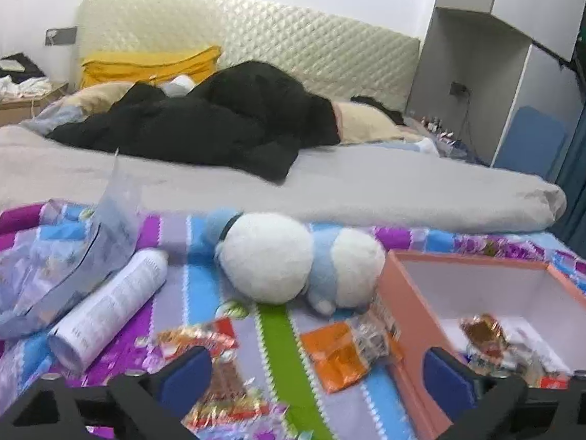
Query: Ignore everything else; how wide is the blue-and-white plush toy? Measure in inches. Tell me briefly.
Result: Looks like 4.5 inches.
Query: Of the blue-and-white plush toy and the white tube, which has the smaller depth? Tell me briefly.
Result: Going with the white tube.
Query: How much does the blue-and-white plush toy measure along its longest side? Measure in inches. Tell me briefly.
Result: 9.2 inches.
